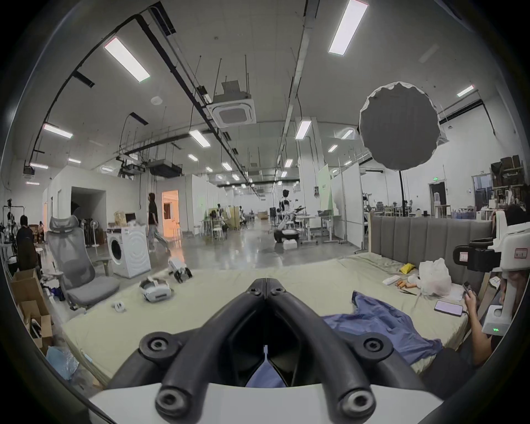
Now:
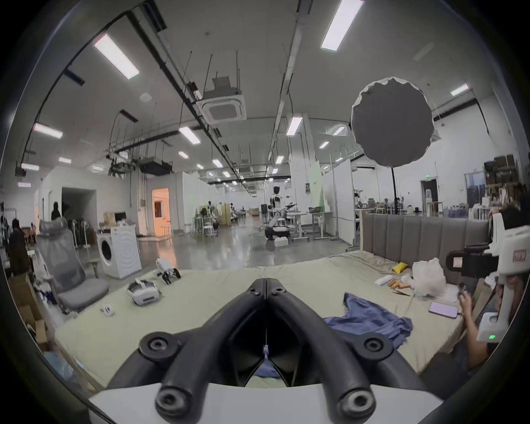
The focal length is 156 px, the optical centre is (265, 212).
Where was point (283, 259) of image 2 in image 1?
[291, 261]
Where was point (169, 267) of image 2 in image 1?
[181, 266]
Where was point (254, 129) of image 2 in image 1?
[263, 133]
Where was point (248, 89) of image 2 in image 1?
[257, 93]
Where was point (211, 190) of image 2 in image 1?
[220, 193]
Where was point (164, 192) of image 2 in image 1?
[173, 194]
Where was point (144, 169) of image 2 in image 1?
[154, 171]
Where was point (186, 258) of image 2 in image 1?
[195, 259]
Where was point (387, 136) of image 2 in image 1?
[394, 139]
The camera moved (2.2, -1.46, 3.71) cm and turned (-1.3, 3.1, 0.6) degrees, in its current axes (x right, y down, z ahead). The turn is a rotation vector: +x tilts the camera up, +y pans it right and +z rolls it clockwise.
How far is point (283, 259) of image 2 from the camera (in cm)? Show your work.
Match in image 1: (291, 261)
Lens distortion: small
With the camera's turn undone = (291, 261) rotated by (1.3, -3.1, -0.6) degrees = (283, 257)
Disparity in y = 257 - 259 = -2 px, too small to triangulate
Depth ≈ 283.9 cm
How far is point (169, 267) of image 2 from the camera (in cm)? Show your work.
Match in image 1: (181, 266)
Lens distortion: too large to triangulate
Depth ≈ 99.6 cm
